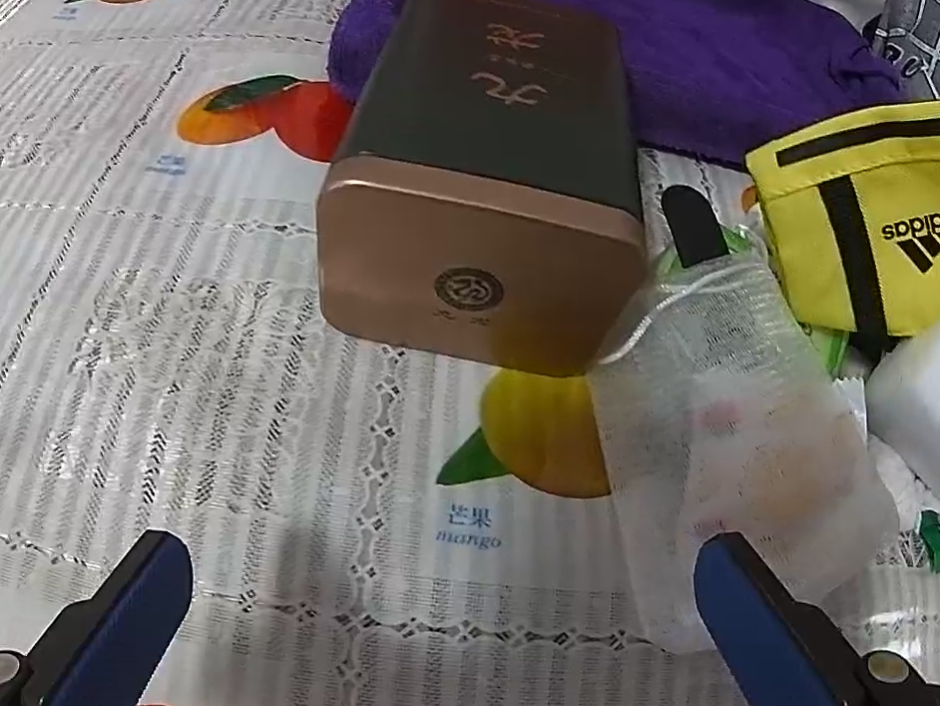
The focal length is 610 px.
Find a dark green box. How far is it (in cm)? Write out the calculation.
Pixel: (506, 110)
Edges: (339, 144), (643, 214)
Size in pixels = √((643 − 339)² + (214 − 144)²) = 312 px
Real size ≈ 7.5 cm
Distance from the camera = focal length × real size ÷ size in pixels = 610 × 7.5 ÷ 312 = 14.7 cm
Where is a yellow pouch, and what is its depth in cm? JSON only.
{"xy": [920, 230], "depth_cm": 13.4}
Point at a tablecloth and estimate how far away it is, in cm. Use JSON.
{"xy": [468, 526], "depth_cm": 15.7}
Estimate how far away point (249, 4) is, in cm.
27.9
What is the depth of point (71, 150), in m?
0.210
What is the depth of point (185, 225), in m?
0.197
